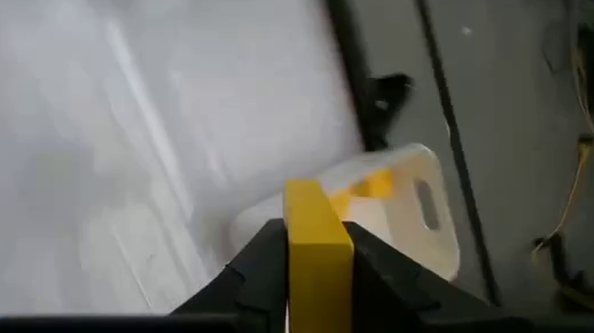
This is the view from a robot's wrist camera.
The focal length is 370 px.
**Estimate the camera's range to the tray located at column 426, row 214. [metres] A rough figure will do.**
0.40 metres.

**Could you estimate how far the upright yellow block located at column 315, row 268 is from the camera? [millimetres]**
Depth: 84 millimetres.

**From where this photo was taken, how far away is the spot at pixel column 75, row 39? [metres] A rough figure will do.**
I'd say 0.27 metres.

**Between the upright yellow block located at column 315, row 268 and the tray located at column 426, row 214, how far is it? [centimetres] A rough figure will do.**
Around 35 centimetres, point to point.

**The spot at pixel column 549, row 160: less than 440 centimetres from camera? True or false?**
true

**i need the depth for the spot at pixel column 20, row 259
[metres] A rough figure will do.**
It's about 0.25 metres away.

